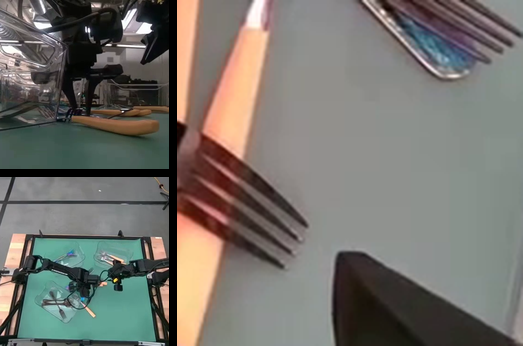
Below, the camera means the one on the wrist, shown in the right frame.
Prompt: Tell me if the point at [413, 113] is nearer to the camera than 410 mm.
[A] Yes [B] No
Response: [A]

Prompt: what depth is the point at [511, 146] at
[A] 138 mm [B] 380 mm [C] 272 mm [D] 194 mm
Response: [C]

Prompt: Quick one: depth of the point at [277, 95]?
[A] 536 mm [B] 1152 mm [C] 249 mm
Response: [C]

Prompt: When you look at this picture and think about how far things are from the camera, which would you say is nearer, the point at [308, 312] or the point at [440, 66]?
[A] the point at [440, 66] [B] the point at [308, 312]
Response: [B]

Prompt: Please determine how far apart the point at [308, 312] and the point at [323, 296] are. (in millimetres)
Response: 7 mm

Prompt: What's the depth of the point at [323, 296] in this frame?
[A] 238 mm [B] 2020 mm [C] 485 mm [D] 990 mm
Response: [A]

